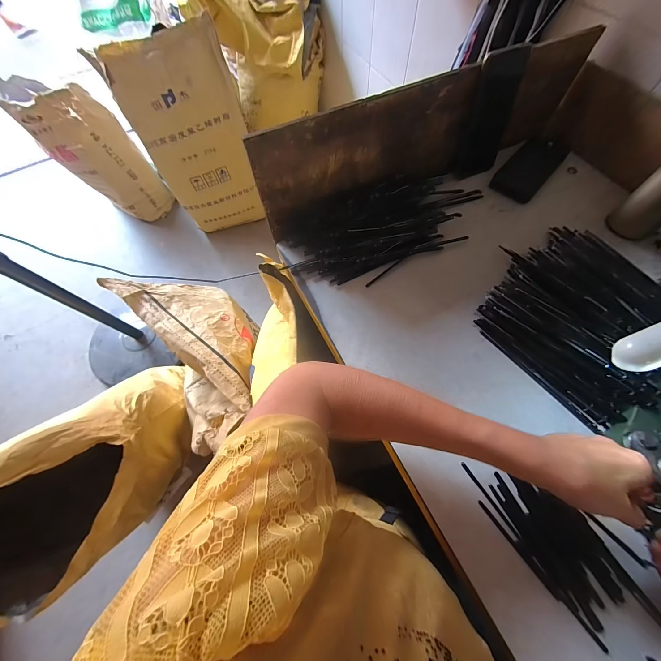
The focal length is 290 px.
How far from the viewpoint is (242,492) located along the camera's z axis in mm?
153

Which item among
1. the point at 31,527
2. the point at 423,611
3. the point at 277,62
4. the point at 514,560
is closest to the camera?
the point at 423,611

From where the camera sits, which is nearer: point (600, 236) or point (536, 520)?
point (536, 520)

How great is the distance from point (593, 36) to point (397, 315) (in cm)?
54.3

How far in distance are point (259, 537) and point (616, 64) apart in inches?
31.73

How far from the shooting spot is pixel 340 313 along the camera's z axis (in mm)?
411

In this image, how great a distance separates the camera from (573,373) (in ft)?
1.171

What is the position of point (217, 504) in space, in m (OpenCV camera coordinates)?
(-0.057, 0.088, 0.145)

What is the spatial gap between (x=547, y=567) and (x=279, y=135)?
0.562 m

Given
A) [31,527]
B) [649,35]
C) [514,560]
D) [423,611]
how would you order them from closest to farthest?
[423,611] < [514,560] < [649,35] < [31,527]

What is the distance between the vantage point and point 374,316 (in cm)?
40.7

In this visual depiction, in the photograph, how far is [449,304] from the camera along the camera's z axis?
41.5 centimetres

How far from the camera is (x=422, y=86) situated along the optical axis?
388 millimetres

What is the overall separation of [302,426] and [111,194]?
174.7cm

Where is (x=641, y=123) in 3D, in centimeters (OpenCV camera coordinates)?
(49.7, -33.0, 45.5)

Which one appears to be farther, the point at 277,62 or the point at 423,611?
the point at 277,62

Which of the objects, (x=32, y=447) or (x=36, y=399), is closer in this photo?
(x=32, y=447)

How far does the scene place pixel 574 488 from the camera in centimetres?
20.7

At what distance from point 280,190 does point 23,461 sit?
587 mm

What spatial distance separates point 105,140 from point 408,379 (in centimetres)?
161.9

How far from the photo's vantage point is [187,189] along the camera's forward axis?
1275 mm

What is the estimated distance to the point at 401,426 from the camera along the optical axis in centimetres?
24.2

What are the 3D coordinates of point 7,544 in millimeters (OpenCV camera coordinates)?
(-586, 389, 518)
